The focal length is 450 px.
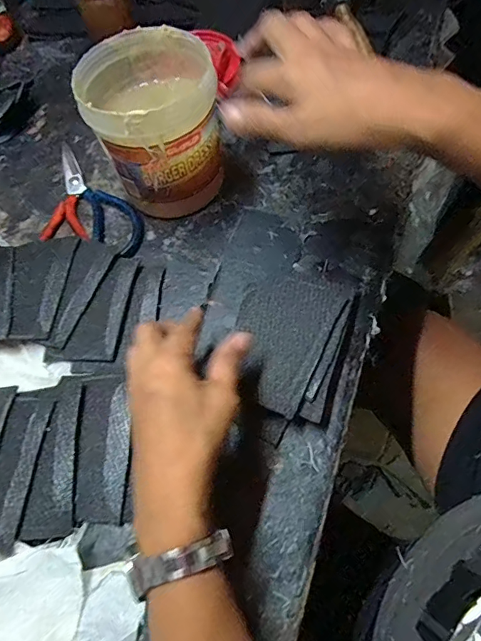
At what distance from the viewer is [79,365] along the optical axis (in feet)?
1.281

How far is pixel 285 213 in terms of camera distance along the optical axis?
455mm

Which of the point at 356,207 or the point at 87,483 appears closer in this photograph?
the point at 87,483

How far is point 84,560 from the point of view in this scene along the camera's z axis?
316 mm

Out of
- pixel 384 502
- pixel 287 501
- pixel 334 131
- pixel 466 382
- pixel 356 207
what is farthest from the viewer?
pixel 384 502

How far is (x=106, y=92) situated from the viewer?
0.429 m

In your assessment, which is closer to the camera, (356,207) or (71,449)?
(71,449)

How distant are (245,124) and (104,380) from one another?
0.741 ft

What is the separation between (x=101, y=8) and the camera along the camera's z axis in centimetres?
51.5

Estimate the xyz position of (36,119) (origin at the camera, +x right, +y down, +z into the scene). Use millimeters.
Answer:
(-255, -251, 562)

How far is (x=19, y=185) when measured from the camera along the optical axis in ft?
1.684

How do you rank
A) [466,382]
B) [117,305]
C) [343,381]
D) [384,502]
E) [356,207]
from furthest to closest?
[384,502]
[466,382]
[356,207]
[117,305]
[343,381]

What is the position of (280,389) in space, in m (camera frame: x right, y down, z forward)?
(0.031, 0.053, 0.345)

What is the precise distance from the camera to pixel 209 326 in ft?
1.320

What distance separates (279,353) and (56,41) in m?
0.583

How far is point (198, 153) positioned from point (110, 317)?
6.53 inches

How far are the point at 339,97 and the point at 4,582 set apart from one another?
0.384 m

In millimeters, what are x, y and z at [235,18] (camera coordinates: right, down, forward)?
(-7, -398, 592)

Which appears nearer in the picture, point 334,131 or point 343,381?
point 334,131

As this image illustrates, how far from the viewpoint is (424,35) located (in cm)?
55.1

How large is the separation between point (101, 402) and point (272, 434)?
0.455 ft

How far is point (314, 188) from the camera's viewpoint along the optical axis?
46.4 centimetres

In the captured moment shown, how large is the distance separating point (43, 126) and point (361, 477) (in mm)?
940
